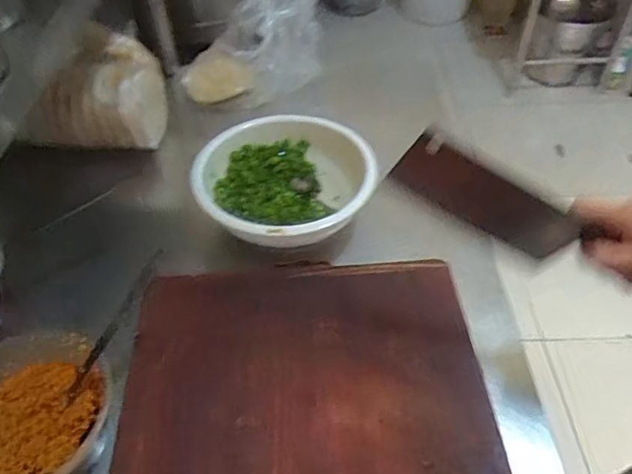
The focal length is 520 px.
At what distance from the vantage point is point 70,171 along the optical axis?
2.595 feet

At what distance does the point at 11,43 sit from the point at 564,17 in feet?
7.310

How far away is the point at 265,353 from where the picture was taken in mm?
584

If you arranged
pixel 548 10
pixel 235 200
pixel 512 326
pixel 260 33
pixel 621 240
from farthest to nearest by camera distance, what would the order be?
pixel 548 10 → pixel 260 33 → pixel 235 200 → pixel 512 326 → pixel 621 240

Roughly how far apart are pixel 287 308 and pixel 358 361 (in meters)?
0.107

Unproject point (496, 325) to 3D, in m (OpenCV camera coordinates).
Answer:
(0.211, 0.103, 0.614)

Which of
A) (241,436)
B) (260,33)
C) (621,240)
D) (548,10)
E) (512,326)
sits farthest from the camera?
(548,10)

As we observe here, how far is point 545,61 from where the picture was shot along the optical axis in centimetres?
216.4

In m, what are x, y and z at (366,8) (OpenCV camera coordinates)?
(0.232, -1.062, 2.434)

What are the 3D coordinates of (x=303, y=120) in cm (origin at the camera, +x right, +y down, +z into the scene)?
(-1.9, -17.3, 77.1)

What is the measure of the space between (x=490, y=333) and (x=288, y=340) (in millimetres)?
233

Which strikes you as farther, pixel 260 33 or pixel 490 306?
pixel 260 33

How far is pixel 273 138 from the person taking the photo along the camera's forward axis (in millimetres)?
780

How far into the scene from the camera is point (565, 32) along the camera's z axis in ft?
6.827

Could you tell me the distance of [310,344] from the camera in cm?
59.2

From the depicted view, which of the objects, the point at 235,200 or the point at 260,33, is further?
the point at 260,33

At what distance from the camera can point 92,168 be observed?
0.808 metres

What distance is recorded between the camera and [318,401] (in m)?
0.545

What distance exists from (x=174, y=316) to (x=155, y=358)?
0.057 meters

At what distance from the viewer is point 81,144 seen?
786 millimetres

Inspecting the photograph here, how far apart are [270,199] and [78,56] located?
1.163 ft

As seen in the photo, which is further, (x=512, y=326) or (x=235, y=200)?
(x=235, y=200)

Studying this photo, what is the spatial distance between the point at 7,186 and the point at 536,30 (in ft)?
6.745
